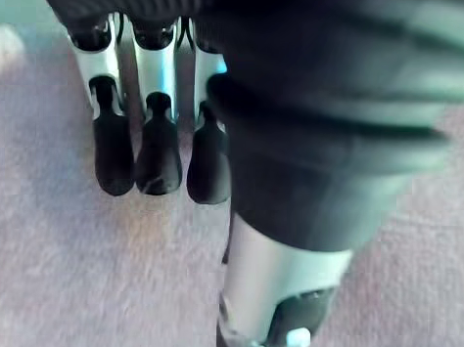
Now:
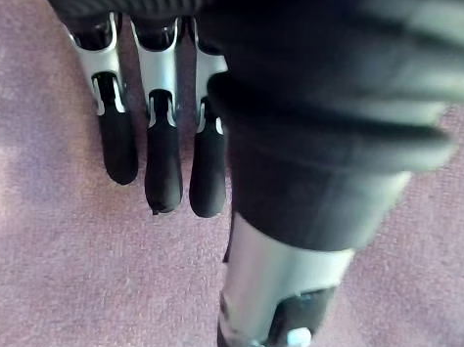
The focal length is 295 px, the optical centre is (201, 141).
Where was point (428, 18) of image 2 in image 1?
on the gripper
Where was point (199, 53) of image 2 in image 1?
on the gripper
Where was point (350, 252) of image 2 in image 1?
on the gripper
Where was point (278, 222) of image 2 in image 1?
on the gripper
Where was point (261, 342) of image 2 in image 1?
moved
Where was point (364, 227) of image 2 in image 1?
on the gripper
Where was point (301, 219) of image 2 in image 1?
on the gripper
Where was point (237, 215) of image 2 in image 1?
on the gripper
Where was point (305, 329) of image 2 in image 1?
on the gripper
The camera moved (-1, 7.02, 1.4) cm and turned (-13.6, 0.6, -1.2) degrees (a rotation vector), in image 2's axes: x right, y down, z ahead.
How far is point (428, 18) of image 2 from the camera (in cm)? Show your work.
Same point in image 1: it moves with the camera, so can't triangulate
Depth by eye ≈ 5.3 cm
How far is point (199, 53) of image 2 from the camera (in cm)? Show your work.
Same point in image 1: it moves with the camera, so can't triangulate
Depth by eye ≈ 12.2 cm
